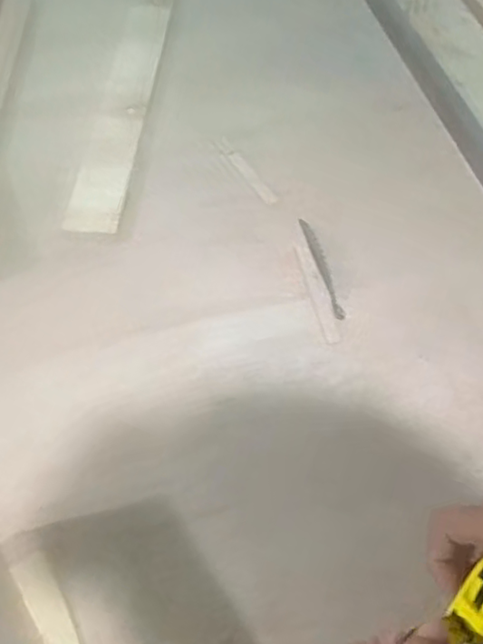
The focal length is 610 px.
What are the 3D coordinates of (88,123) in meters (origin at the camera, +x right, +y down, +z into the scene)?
(-0.221, -0.287, 0.905)

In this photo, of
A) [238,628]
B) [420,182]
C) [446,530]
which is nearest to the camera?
[446,530]

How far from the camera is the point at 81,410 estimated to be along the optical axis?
2.171ft

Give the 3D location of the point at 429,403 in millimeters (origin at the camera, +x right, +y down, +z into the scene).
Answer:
(203, 87, 645)

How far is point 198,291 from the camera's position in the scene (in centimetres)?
74.1

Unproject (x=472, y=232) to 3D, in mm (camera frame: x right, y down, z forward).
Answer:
(300, -116, 779)

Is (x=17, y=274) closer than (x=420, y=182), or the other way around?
(x=17, y=274)

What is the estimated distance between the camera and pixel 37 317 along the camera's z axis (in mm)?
726

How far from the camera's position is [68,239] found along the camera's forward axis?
2.586 ft

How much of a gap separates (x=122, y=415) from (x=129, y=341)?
95mm

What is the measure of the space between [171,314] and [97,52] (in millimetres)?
516

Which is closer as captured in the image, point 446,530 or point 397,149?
point 446,530

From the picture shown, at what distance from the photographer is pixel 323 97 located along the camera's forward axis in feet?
3.05

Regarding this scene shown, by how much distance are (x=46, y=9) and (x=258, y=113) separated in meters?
0.47

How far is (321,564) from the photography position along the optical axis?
577 millimetres

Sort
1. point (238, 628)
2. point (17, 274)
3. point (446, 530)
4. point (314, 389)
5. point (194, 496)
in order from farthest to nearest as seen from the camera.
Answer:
1. point (17, 274)
2. point (314, 389)
3. point (194, 496)
4. point (238, 628)
5. point (446, 530)

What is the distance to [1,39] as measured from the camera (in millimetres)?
1027

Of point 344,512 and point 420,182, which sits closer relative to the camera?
point 344,512

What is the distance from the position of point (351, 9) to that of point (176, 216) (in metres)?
0.60

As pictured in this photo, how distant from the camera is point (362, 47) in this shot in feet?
3.38

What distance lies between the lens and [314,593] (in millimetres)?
562

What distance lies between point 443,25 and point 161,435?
81.9cm

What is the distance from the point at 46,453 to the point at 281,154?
19.83 inches
